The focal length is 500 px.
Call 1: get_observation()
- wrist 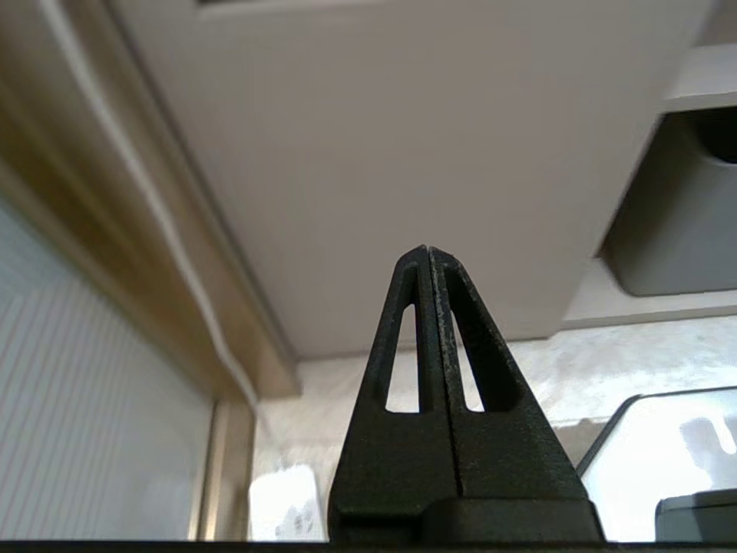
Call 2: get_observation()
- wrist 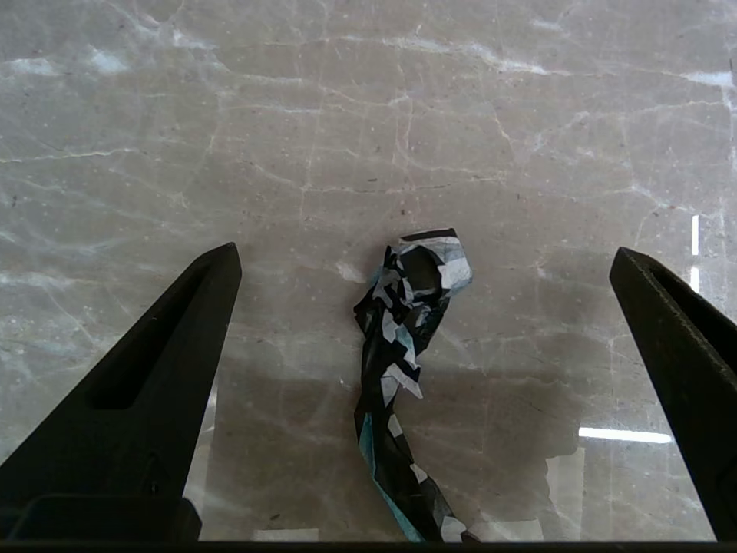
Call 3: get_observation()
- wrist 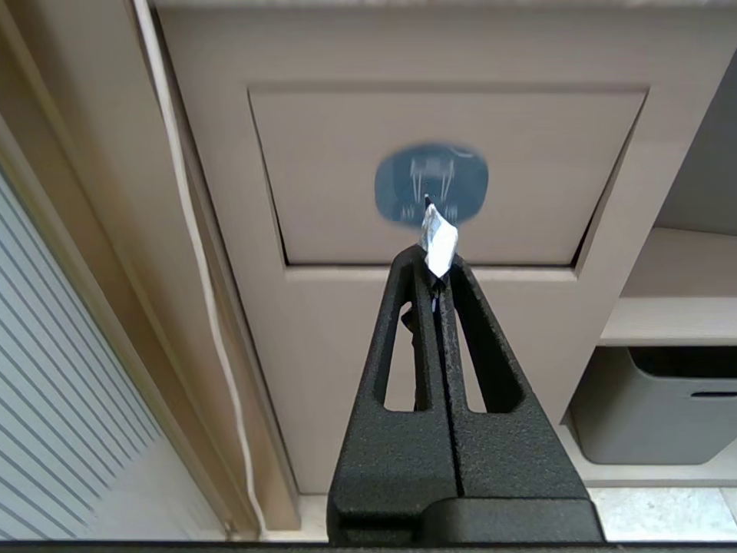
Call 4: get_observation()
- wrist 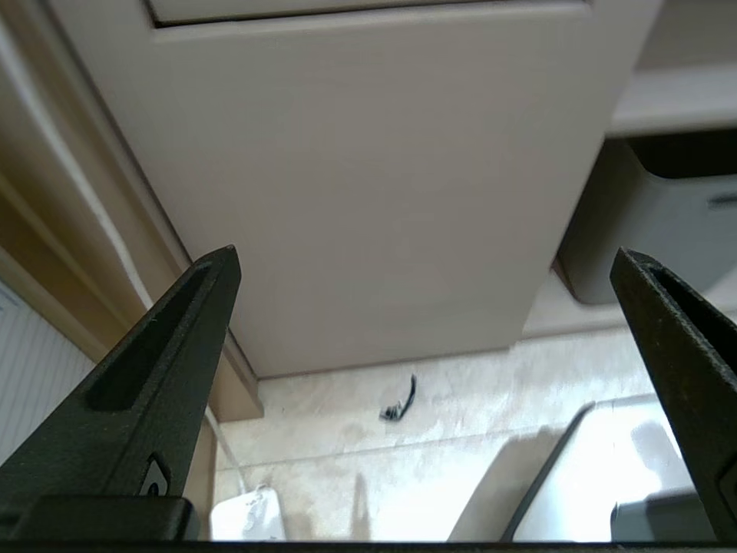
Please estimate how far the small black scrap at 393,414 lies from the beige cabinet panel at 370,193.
~15.1 inches.

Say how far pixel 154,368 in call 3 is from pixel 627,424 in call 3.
~25.8 inches.

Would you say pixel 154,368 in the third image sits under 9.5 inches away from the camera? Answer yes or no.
No.

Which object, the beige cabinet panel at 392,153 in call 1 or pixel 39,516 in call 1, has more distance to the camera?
The beige cabinet panel at 392,153 in call 1.

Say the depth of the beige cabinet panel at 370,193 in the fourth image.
~17.4 inches.

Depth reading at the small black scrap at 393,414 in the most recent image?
~28.1 inches.

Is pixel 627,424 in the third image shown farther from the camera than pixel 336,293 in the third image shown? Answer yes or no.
Yes.

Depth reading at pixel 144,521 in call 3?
~18.8 inches.

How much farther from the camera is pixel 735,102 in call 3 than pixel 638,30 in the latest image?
7.9 inches.

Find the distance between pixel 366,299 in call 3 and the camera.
~19.6 inches.

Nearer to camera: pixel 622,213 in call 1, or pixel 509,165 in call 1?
Pixel 509,165 in call 1.

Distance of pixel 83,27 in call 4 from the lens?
~11.8 inches.

